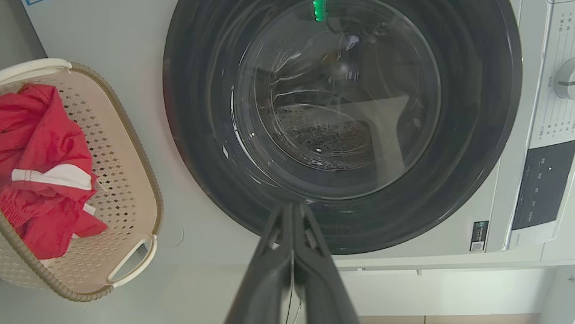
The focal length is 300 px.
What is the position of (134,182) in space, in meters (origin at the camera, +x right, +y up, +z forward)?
(-0.244, -0.034, 0.475)

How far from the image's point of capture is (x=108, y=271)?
0.409m

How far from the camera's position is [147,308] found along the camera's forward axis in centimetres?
65.2

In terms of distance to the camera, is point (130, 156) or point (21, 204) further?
point (130, 156)

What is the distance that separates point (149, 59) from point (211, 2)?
12.1cm

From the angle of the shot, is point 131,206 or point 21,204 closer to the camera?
point 21,204

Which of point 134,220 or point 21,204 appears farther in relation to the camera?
point 134,220

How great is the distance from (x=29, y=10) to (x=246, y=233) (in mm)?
443

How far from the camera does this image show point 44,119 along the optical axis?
1.145ft

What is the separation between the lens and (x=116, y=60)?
415 millimetres

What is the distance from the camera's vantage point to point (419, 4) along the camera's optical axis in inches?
13.47

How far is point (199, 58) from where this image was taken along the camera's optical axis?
382mm

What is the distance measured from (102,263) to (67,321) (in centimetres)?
14.3

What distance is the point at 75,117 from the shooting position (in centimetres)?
41.0

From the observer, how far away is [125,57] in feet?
1.354

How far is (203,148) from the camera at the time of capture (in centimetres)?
42.4

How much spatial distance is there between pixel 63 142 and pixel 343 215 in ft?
1.284

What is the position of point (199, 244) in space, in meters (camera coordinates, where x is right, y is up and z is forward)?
(-0.163, -0.154, 0.542)

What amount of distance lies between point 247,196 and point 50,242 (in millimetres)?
261

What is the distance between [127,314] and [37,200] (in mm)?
371

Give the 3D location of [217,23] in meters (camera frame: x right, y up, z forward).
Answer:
(-0.084, 0.167, 0.369)
